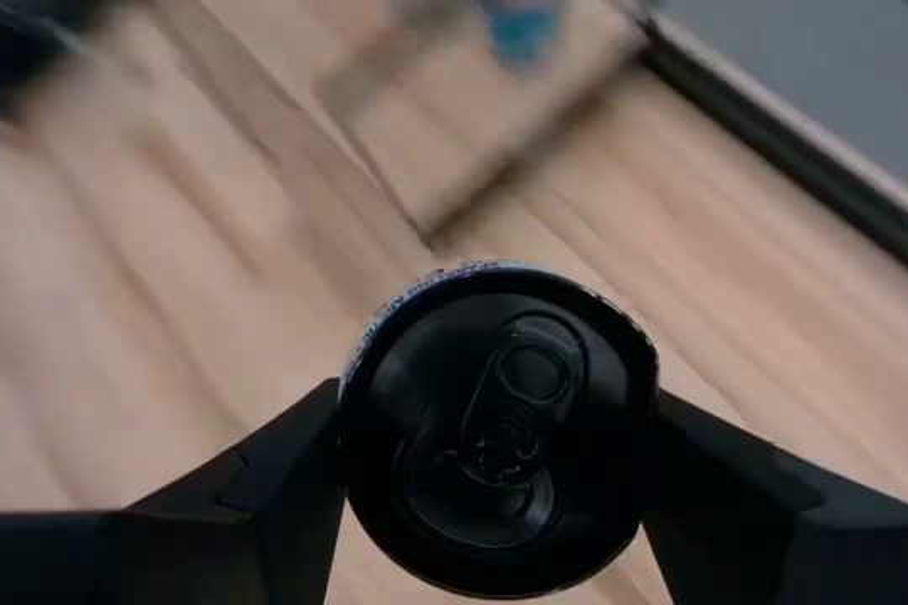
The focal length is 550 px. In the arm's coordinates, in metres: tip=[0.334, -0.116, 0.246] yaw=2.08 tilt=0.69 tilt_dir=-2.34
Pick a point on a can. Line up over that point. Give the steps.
Can: pixel (498, 427)
Going straight down, the gripper lands at: (491, 398)
Gap right in the image ≈ 0.004 m
Gap up in the image ≈ -0.007 m
Image right, in the arm's axes = (cos(yaw), sin(yaw)) = (cos(2.08), sin(2.08)) = (-0.487, 0.873)
Image up, in the arm's axes = (-sin(yaw), cos(yaw)) = (-0.873, -0.487)
Move = gap right * image right + gap up * image up = 0.004 * (-0.487, 0.873) + (-0.007) * (-0.873, -0.487) = (0.004, 0.007) m
Goal = tip + move = (0.334, -0.116) + (0.004, 0.007) = (0.338, -0.109) m
Length of the move = sqrt(0.004^2 + 0.007^2) = 0.008 m
Lined up before the move (within 0.02 m)? 0.008 < 0.02, so yes
